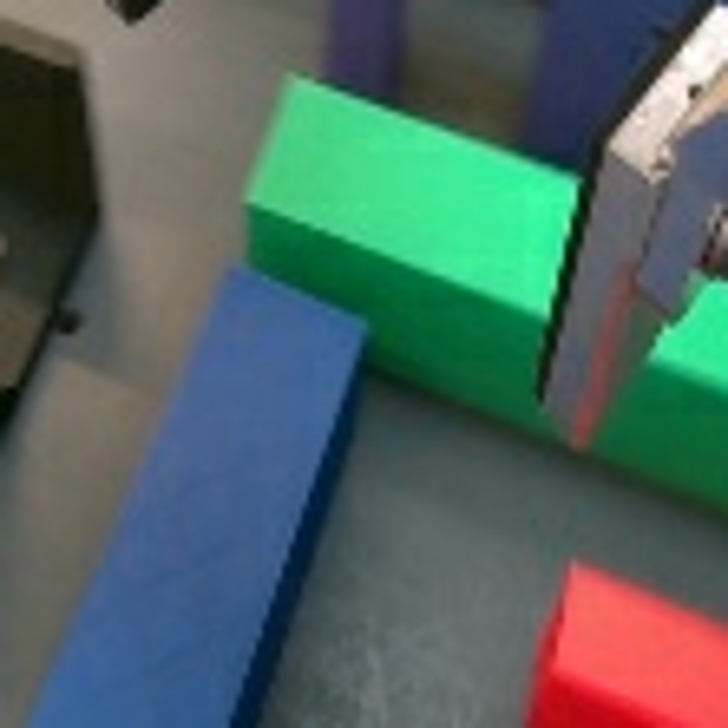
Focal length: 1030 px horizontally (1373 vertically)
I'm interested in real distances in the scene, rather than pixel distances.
Tell me how far it is between the spot at pixel column 154, row 705 and the spot at pixel column 711, row 705.
About 118 millimeters
I need to know if the spot at pixel column 265, row 167 is closer than 110 millimeters to the camera.
Nope
Is the distance from the camera to the spot at pixel column 154, row 705 smaller than the distance from the camera to the spot at pixel column 416, row 613?
Yep
In this photo, does the spot at pixel column 514, row 600 lie less than 100 millimeters from the point the shot was taken from?
Nope
